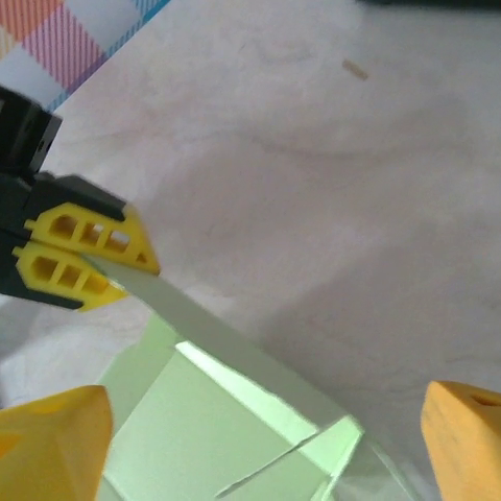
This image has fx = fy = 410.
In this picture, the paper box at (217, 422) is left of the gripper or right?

I'm going with left.

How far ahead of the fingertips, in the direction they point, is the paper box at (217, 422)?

Close to 14.2 centimeters.

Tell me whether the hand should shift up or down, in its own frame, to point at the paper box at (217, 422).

It's down in the gripper's frame.

